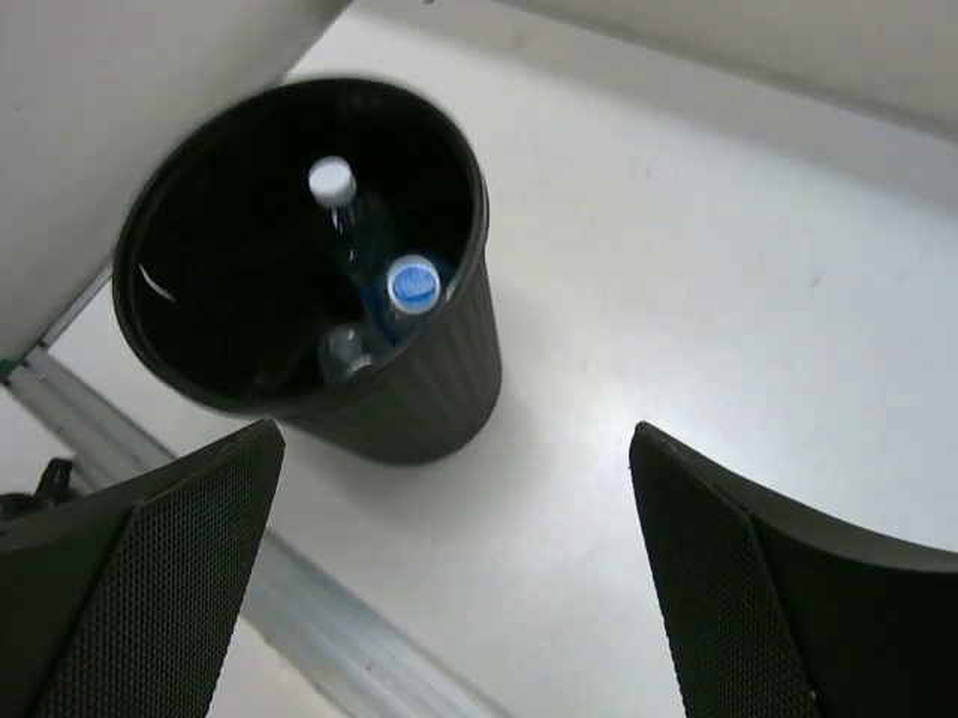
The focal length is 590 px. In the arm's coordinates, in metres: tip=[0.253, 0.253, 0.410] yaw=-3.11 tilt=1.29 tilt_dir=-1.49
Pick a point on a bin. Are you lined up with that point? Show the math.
Bin: at (225, 283)
Spot straight below the gripper: (553, 560)
Offset right in the picture ≈ -0.232 m
Offset up in the picture ≈ 0.190 m
Picture right, in the arm's axes = (cos(yaw), sin(yaw)) = (cos(-3.11), sin(-3.11)) = (-1.000, -0.032)
Picture up, in the arm's axes = (-sin(yaw), cos(yaw)) = (0.032, -1.000)
Move = offset right · picture right + offset up · picture up = -0.232 · (-1.000, -0.032) + 0.190 · (0.032, -1.000) = (0.238, -0.183) m
New position = tip + move = (0.253, 0.253) + (0.238, -0.183) = (0.491, 0.070) m
Distance to move = √(0.238² + (-0.183)²) = 0.300 m
Lined up (within 0.02 m)? 0.300 ≥ 0.02, so no
